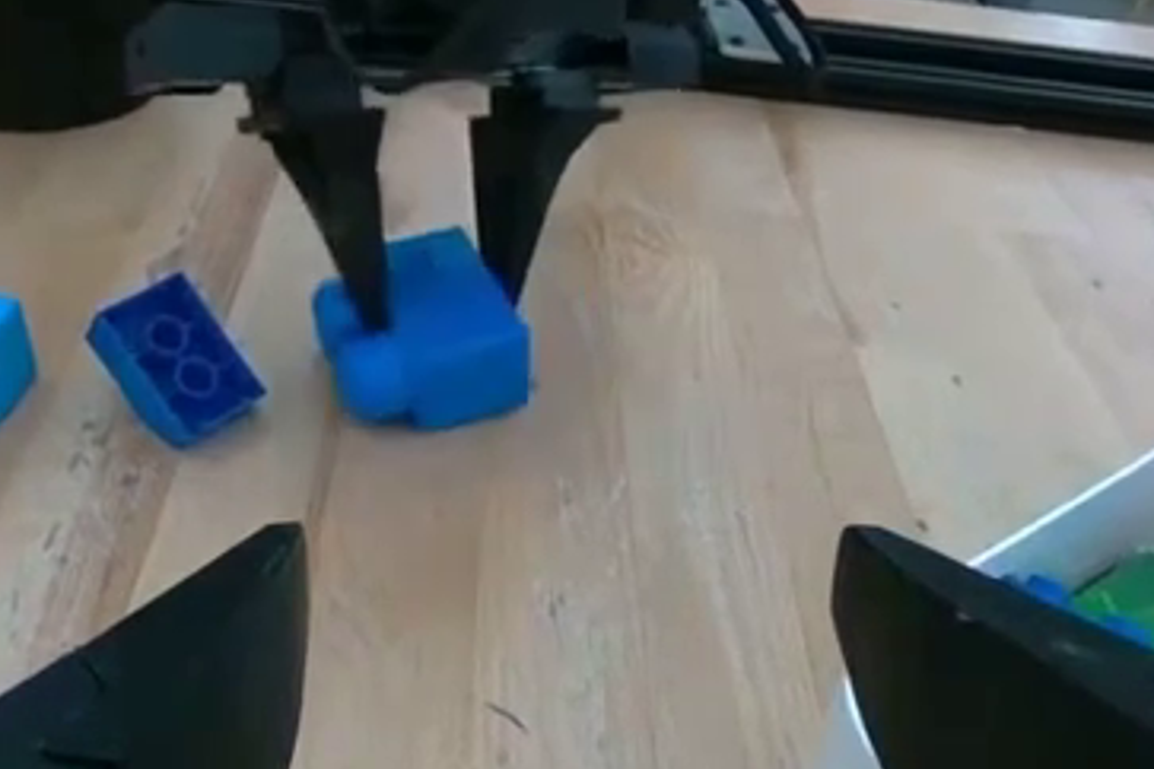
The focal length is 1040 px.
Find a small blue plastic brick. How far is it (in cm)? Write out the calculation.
Location: (163, 344)
Endpoints: (129, 296), (217, 428)
Apparent size = √((217 - 129)² + (428 - 296)²) = 159 px
Physical size ≈ 4.9 cm
Distance = focal length × physical size / apparent size = 1040 × 4.9 / 159 = 32.1 cm
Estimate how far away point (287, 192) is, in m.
0.43
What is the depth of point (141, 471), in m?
0.31
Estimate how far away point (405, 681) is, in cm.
26.7
